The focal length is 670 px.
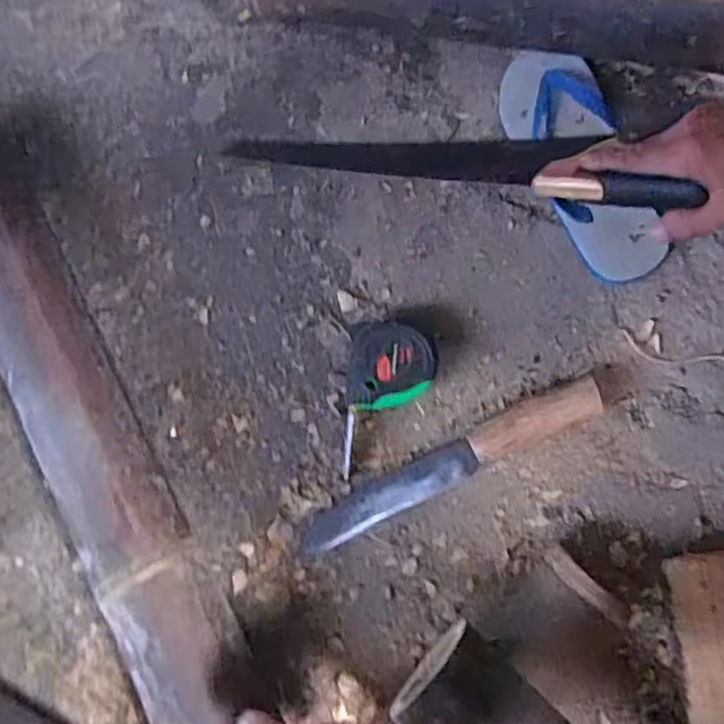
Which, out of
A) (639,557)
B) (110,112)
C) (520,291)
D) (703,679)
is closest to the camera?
(703,679)

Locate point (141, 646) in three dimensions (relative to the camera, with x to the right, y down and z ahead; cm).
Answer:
(-15.2, 20.3, 53.8)

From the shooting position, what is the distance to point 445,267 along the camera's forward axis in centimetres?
63.7

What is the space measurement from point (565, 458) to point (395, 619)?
0.654 ft

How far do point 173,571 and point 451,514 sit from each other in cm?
22.6

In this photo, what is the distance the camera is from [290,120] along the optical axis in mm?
691

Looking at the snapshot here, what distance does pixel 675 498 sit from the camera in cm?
56.0

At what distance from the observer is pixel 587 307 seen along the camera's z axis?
600 millimetres

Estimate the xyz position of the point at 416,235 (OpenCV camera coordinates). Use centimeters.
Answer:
(5.8, -12.6, 64.7)

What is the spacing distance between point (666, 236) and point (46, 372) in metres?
0.51

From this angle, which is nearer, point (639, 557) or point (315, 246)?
point (639, 557)

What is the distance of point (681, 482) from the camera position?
562 millimetres

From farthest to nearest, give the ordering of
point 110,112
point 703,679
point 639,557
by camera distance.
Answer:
point 110,112
point 639,557
point 703,679

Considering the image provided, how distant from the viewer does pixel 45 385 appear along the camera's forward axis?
1.945 ft

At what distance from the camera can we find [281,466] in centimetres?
63.1

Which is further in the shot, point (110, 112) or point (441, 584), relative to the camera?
point (110, 112)

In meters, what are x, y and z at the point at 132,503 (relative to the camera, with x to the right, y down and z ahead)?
(-0.170, 0.106, 0.566)

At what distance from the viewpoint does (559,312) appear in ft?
1.99

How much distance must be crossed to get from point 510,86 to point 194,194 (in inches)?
13.18

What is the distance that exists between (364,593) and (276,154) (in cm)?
42.8

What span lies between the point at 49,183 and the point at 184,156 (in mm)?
131

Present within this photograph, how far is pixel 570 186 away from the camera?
0.52 meters

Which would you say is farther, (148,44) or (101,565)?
(148,44)
